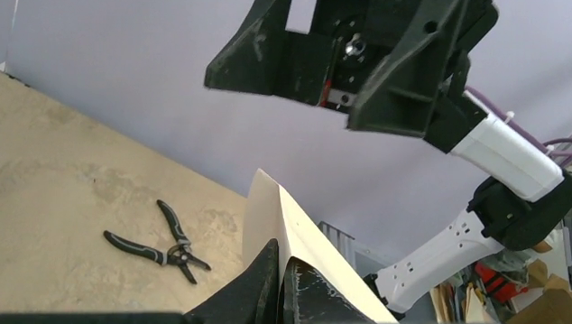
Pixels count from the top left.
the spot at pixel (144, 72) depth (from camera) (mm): 779
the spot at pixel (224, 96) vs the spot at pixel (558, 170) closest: spot at pixel (558, 170)
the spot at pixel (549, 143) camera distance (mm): 755
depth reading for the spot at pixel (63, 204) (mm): 615
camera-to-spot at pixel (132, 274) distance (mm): 584
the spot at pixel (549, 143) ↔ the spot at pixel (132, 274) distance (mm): 812
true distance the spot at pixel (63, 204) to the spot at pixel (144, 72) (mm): 299
